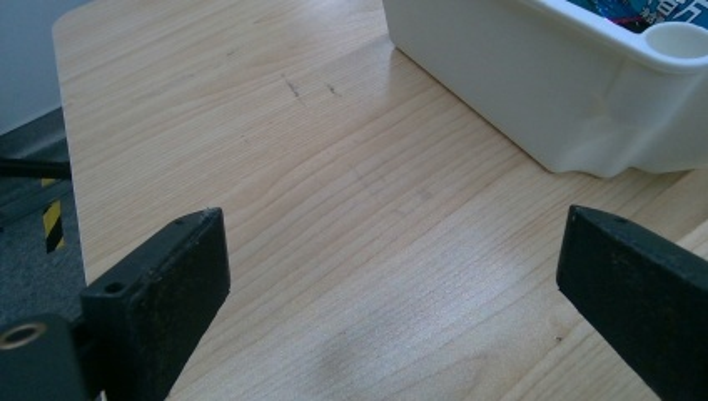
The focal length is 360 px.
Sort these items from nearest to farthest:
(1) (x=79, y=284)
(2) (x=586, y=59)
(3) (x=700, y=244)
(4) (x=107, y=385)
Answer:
(4) (x=107, y=385), (2) (x=586, y=59), (3) (x=700, y=244), (1) (x=79, y=284)

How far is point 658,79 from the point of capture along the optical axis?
100 millimetres

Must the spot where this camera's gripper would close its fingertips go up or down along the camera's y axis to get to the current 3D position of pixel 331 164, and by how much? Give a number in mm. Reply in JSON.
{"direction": "up", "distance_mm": 26}

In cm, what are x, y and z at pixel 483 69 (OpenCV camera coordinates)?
(6.1, -6.1, 16.9)

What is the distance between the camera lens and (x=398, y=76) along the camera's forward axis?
22.8cm

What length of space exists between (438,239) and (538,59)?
0.082 meters

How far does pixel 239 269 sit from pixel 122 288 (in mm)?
107

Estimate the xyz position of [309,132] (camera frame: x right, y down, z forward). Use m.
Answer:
(-0.025, -0.039, 0.212)

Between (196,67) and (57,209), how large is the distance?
1.076 meters

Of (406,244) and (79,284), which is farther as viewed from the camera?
(79,284)

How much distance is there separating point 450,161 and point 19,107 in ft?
4.822

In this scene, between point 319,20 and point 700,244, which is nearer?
point 700,244

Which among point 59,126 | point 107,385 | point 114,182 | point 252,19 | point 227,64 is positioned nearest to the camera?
point 107,385

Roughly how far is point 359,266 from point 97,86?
25.9 cm

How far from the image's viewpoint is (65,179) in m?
1.092

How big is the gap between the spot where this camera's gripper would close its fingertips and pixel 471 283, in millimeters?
59

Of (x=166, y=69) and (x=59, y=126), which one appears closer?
(x=166, y=69)

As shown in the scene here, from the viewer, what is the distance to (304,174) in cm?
19.5

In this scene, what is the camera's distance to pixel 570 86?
0.130 metres

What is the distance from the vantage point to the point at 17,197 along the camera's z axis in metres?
1.085

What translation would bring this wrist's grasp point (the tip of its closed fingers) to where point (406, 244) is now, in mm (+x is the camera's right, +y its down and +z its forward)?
(14, 14, 50)

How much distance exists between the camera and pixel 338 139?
0.206 meters

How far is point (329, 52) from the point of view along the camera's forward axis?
0.831 feet

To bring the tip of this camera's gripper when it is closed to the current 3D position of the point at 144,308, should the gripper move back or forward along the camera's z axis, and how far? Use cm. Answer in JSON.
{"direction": "back", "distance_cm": 4.8}

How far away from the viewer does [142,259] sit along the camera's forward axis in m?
0.072

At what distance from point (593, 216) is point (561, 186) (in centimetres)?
9.8

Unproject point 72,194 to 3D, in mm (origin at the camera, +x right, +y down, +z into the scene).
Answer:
(-824, -15, 1055)
